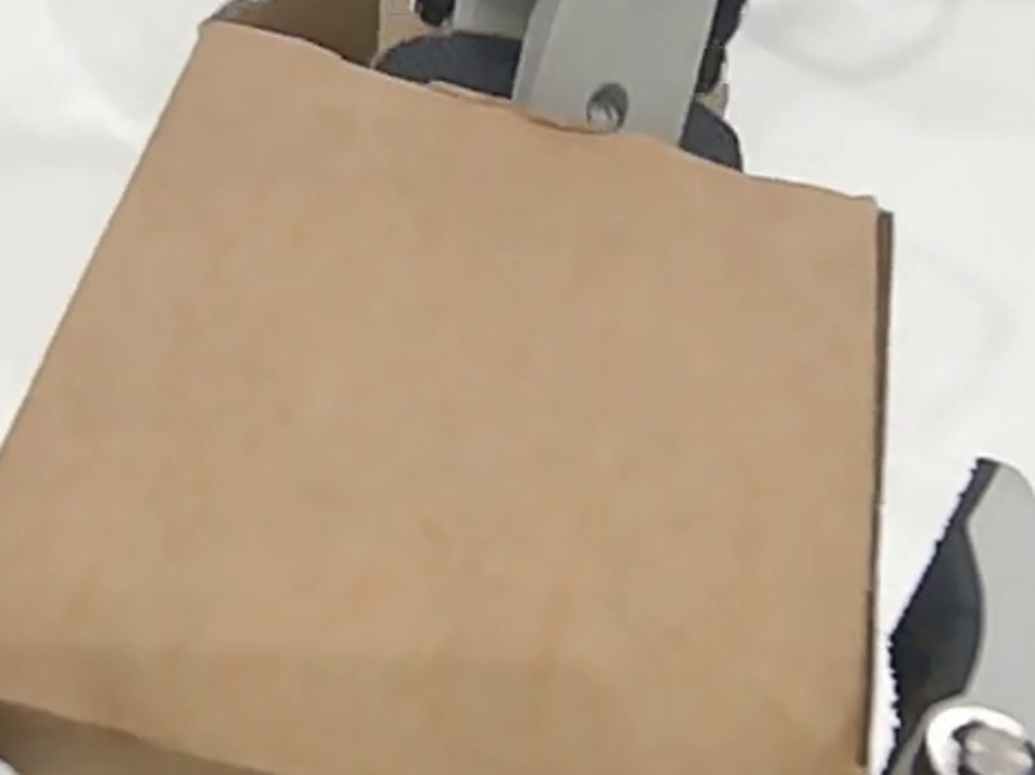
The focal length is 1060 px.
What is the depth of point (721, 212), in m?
0.115
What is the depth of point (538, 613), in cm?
8.9
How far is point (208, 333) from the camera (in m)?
0.099
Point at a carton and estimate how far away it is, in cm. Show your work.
Pixel: (452, 498)
Edges: (70, 302), (868, 686)
Span in pixels = √((868 - 70)² + (686 - 302)²) = 886 px
Physical span ≈ 8.0 cm
Depth = focal length × physical span / span in pixels = 1060 × 8.0 / 886 = 9.6 cm
